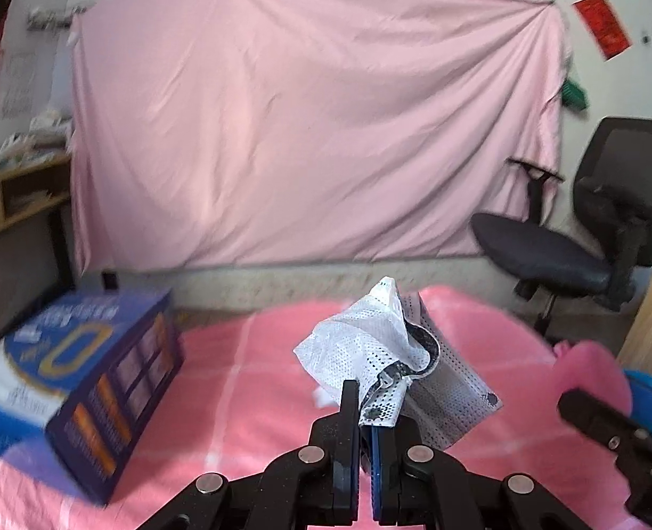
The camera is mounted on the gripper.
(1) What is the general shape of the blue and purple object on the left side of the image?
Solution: A rectangular box
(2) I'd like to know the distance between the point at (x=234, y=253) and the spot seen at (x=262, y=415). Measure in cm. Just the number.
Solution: 100.3
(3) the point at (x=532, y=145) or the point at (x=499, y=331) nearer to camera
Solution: point at (x=499, y=331)
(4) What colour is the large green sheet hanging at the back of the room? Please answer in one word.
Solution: Pink
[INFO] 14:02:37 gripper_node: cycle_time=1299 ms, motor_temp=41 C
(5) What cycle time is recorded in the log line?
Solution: The recorded cycle time is 1299 ms.
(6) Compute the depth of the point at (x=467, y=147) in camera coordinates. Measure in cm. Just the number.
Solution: 102.4
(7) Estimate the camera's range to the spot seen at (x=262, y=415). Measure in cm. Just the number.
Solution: 21.1
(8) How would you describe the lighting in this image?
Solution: Soft, even indoor lighting
